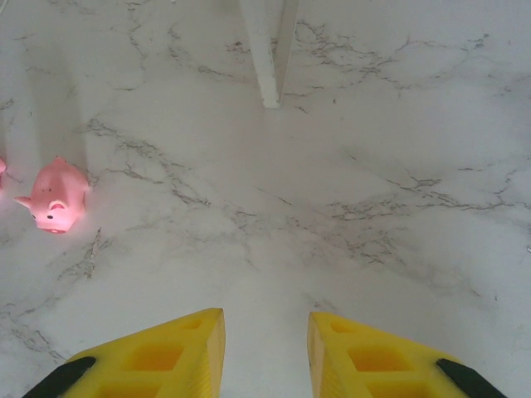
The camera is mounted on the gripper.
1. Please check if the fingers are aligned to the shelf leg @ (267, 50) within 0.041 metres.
no
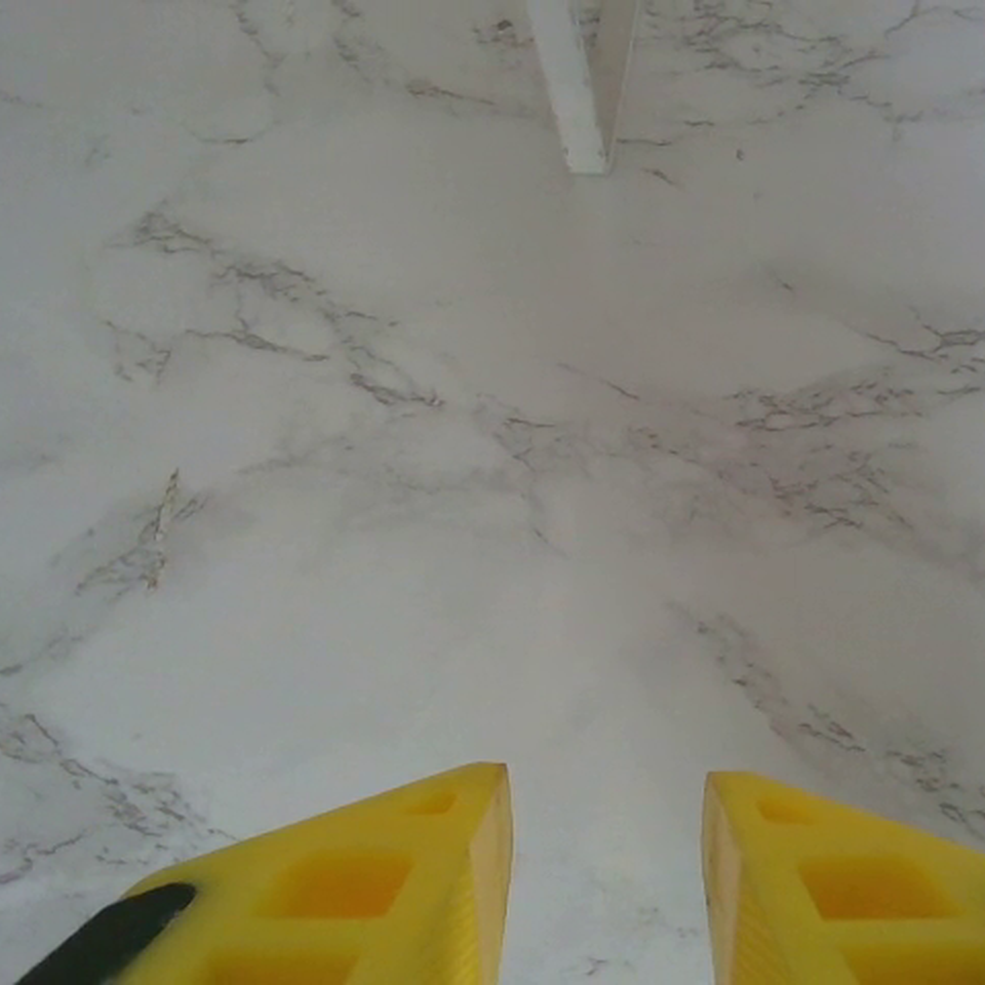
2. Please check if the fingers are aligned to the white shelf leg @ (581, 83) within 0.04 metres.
no
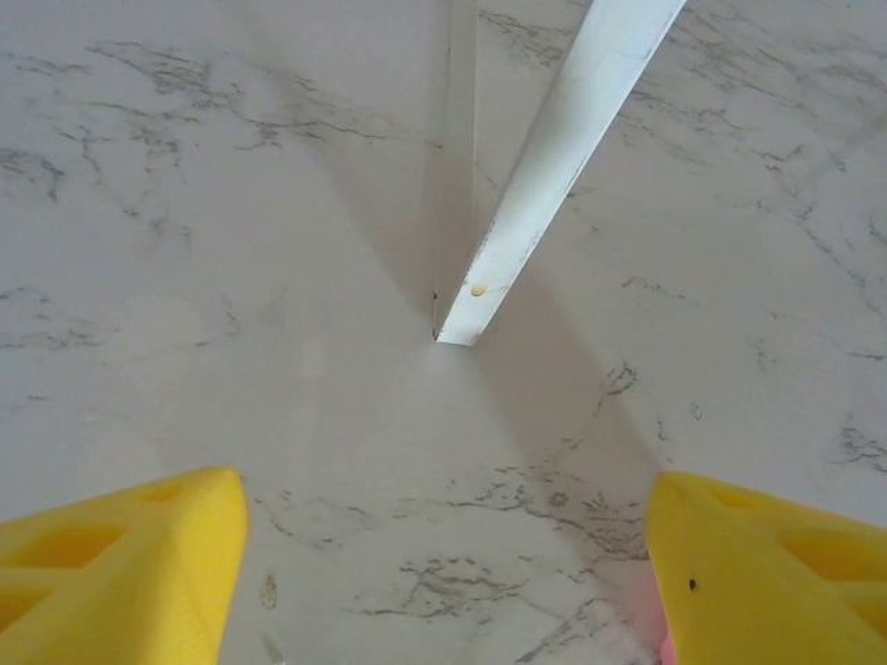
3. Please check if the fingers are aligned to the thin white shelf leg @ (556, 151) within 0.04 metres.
no
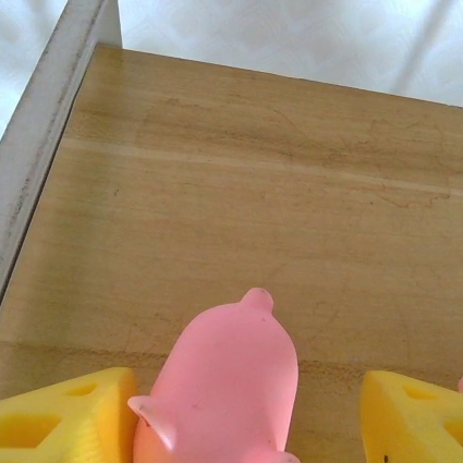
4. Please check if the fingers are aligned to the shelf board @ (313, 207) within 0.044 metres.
yes
